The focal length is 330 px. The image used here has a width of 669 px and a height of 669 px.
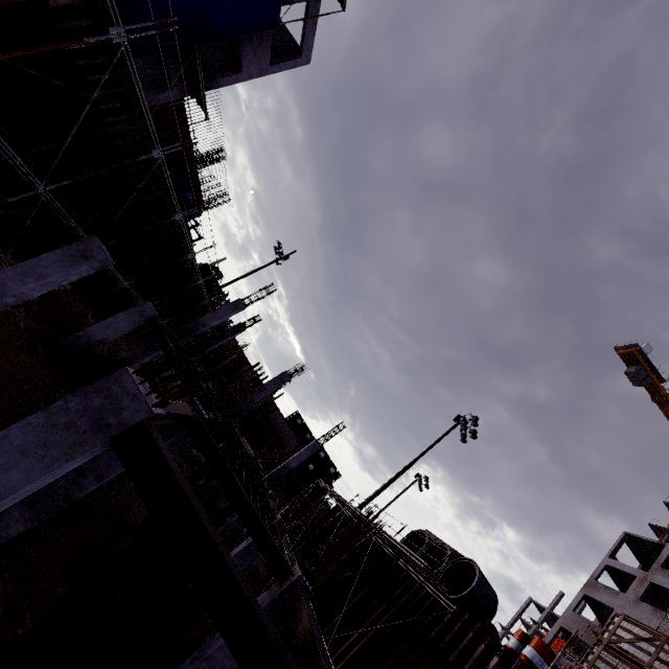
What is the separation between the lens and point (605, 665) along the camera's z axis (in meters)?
7.66

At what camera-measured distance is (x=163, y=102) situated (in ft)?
58.3

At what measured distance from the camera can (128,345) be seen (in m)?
26.7

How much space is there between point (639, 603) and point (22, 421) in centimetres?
4560

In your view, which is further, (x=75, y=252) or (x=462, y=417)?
(x=462, y=417)

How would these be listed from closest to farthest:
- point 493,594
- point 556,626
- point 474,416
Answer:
point 493,594, point 474,416, point 556,626

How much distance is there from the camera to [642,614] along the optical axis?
1122 inches

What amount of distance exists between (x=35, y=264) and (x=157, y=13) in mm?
11383

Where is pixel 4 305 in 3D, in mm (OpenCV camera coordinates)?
(-8134, -709, 8250)

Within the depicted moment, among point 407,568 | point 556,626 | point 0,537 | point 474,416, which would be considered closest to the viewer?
point 0,537

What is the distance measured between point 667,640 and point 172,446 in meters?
14.5

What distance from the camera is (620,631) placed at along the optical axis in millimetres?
8094

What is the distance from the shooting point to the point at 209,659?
721 cm

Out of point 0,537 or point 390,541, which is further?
point 390,541

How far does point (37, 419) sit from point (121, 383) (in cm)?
81

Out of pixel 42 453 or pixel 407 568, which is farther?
pixel 407 568

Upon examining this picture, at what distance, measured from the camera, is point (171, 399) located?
13.3 feet

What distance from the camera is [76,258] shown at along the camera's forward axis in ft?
27.9

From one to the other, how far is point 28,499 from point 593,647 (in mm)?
12849

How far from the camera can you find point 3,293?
26.0ft

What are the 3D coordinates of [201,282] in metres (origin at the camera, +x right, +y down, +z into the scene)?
(-9.38, -3.64, 23.53)

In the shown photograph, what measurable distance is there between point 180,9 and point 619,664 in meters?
23.7

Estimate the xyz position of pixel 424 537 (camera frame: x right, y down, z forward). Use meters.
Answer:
(3.95, 8.89, 14.62)
